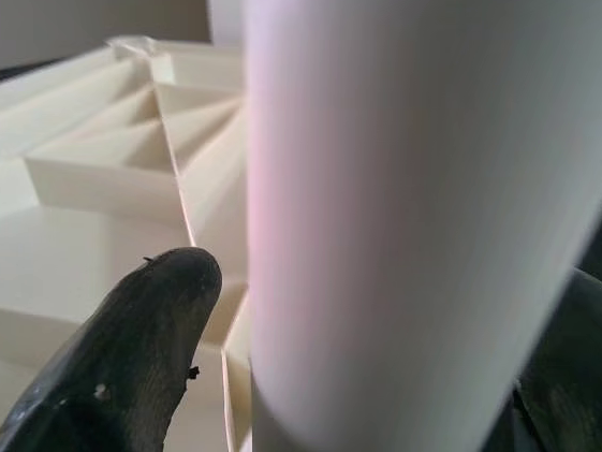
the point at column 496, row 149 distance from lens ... 0.044m
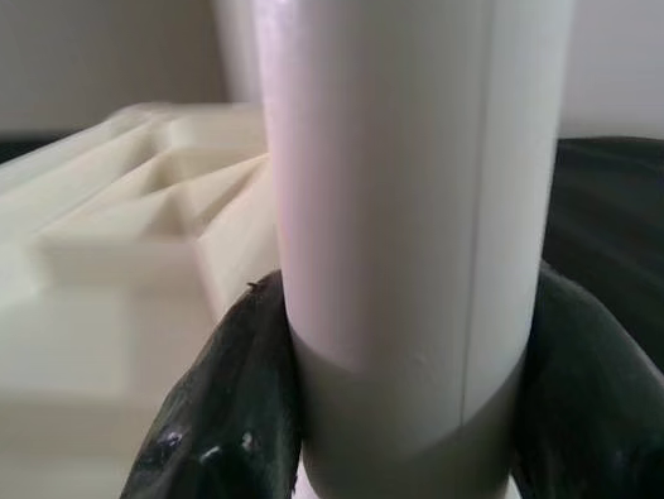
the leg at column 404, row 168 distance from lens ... 0.055m
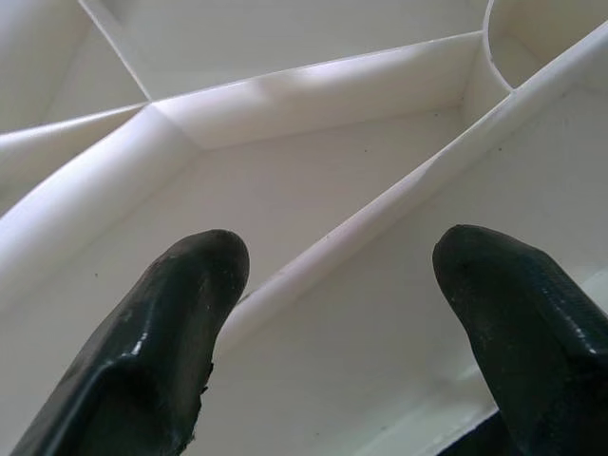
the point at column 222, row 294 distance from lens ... 0.087m
